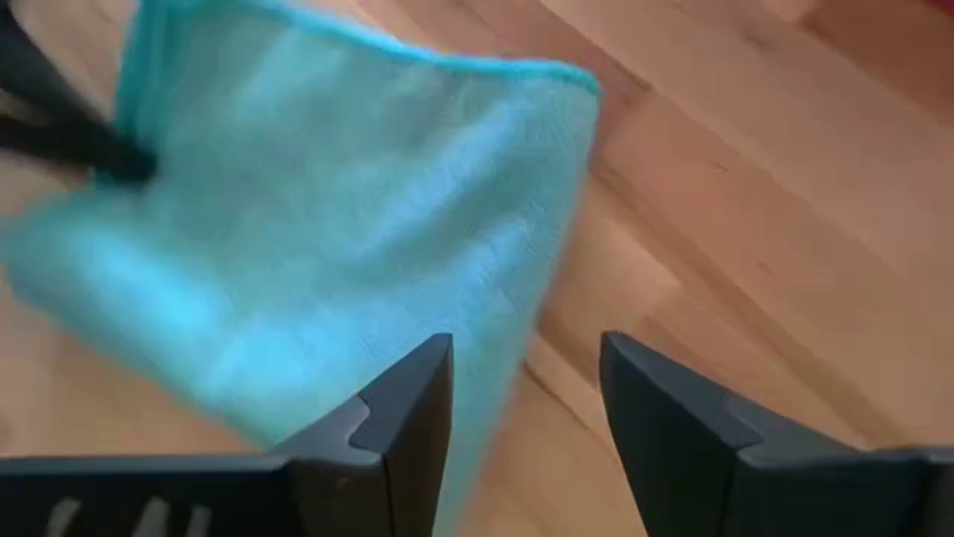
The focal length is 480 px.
To grasp the blue cloth near (x=343, y=228), the jaws have to slide left.
The along-axis distance from the fingertips to the blue cloth near (x=343, y=228) works out to eight centimetres.
